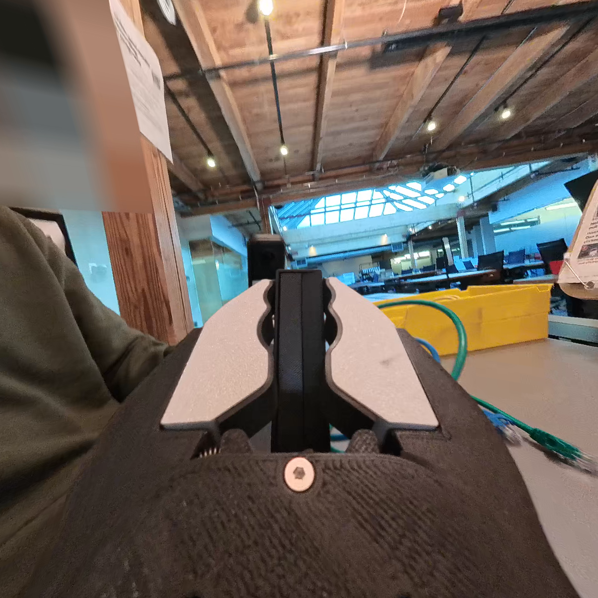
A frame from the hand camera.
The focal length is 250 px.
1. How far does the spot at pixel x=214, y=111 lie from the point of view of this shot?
344.2 cm
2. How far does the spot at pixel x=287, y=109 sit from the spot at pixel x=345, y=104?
85.6 cm
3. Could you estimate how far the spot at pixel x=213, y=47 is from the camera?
247.9 cm
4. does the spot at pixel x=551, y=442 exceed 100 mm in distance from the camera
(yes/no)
Yes
